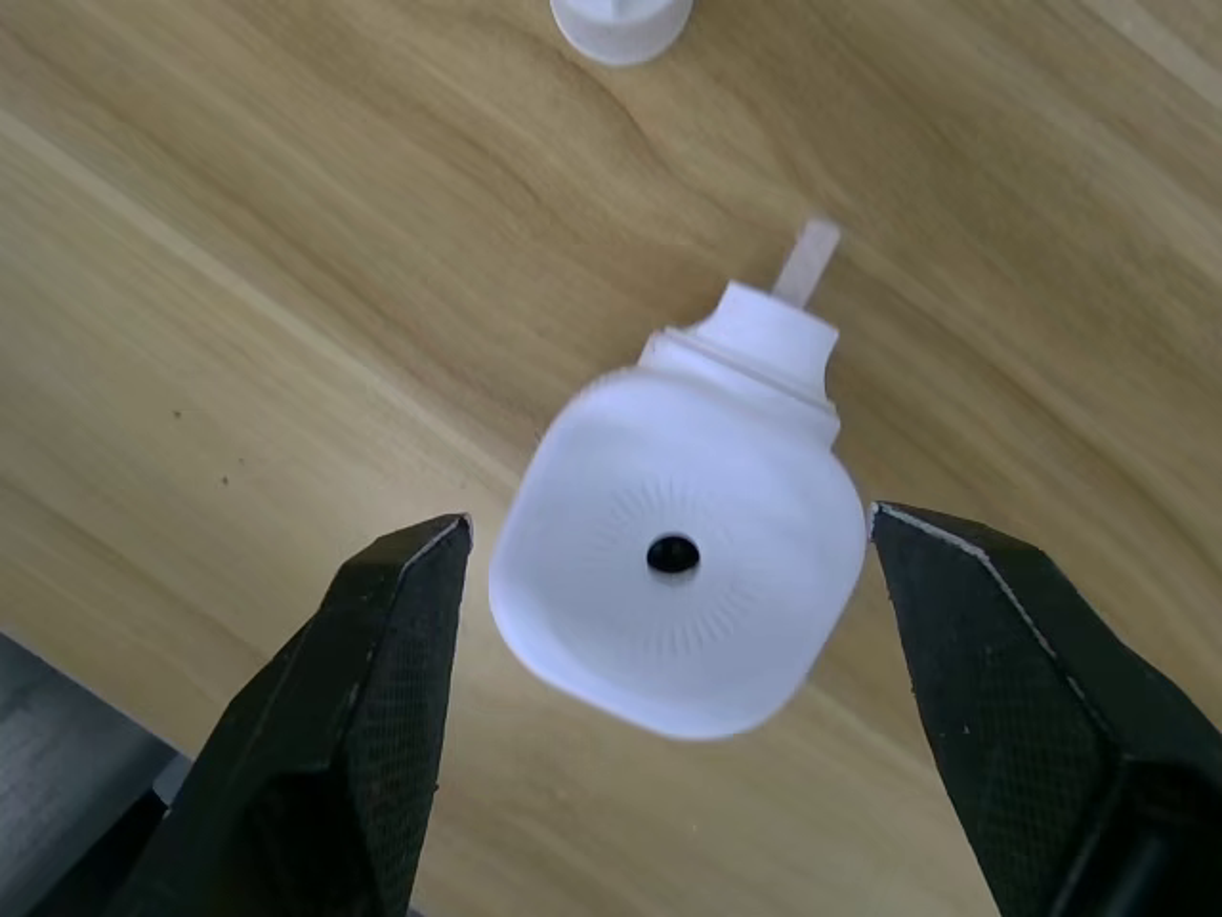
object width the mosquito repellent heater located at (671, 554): 45 mm.
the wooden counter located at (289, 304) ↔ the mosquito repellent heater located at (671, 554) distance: 93 mm.
